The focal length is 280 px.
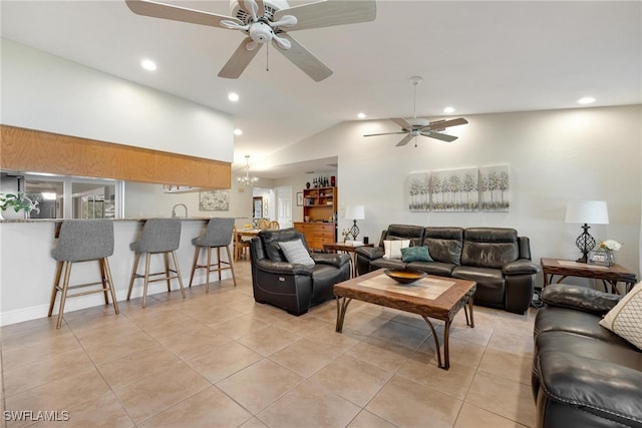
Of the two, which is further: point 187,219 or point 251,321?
point 187,219

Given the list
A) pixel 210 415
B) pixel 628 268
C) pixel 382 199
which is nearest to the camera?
pixel 210 415

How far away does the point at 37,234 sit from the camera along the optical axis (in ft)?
9.81

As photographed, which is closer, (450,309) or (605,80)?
(450,309)

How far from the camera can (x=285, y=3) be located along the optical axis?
5.53 ft

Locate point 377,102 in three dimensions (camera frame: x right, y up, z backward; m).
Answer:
(0.88, 1.73, -4.35)

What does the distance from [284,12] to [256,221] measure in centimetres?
810

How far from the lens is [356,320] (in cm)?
302

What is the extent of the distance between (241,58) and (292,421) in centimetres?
238

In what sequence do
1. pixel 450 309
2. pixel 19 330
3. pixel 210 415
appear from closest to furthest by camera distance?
pixel 210 415 < pixel 450 309 < pixel 19 330

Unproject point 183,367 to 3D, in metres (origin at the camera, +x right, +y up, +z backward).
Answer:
(-1.02, -1.14, -2.08)

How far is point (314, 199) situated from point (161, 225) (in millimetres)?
5538

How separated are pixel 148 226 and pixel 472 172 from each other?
4.77 m

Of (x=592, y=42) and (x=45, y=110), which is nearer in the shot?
(x=592, y=42)

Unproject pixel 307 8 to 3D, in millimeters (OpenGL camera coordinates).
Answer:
(-73, 1115, -1521)

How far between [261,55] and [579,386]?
3.57m

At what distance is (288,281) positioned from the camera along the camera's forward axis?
10.2 ft

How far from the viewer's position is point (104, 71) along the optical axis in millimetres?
3521

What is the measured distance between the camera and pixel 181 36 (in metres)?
2.88

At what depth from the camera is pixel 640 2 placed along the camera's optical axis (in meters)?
1.91

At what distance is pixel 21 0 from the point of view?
2.37 metres

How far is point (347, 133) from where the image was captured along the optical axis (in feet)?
19.1

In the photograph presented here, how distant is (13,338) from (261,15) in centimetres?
341
